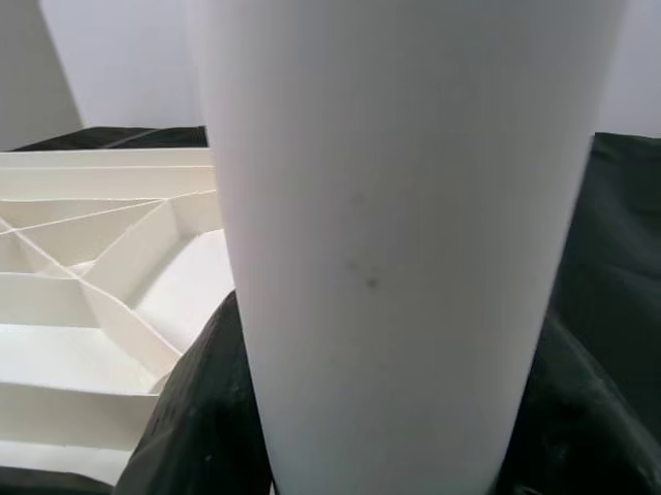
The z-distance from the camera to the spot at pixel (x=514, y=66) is 4.6 centimetres.
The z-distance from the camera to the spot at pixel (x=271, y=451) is 6.3 centimetres.
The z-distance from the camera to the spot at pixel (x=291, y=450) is 6.1 centimetres.
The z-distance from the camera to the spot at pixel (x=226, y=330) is 6.5 centimetres.
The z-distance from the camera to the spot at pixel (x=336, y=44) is 4.6 centimetres.
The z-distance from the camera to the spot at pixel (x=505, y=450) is 6.0 centimetres.
